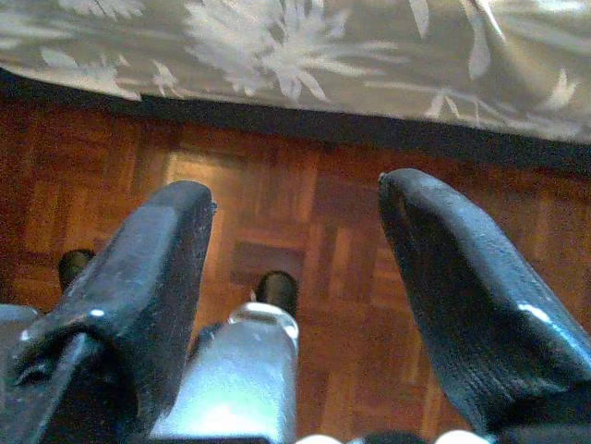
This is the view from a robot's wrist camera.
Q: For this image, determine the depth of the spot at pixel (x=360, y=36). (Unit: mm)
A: 323 mm from the camera.
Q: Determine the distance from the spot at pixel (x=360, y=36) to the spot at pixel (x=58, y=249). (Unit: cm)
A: Somewhere around 63.2 cm.
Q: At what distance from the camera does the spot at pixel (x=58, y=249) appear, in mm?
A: Roughly 668 mm.
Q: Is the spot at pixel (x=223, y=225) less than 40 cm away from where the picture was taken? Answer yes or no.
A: no
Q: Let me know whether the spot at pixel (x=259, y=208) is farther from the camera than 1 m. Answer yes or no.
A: no
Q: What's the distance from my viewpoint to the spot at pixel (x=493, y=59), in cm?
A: The depth is 32.8 cm.
